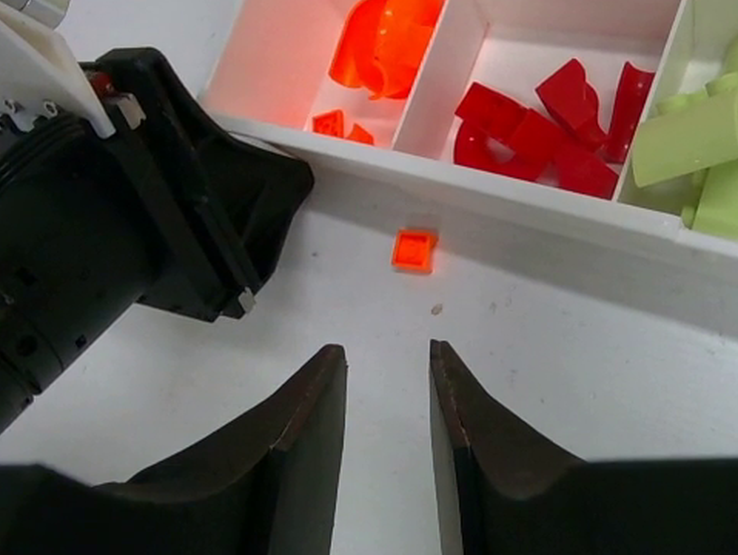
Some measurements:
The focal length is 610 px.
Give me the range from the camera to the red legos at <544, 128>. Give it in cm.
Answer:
21.5
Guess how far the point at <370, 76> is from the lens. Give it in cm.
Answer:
25.6
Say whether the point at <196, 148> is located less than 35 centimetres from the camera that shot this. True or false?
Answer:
True.
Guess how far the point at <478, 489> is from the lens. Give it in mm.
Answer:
61
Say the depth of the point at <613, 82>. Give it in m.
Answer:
0.233
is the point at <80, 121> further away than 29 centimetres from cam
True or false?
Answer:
False.
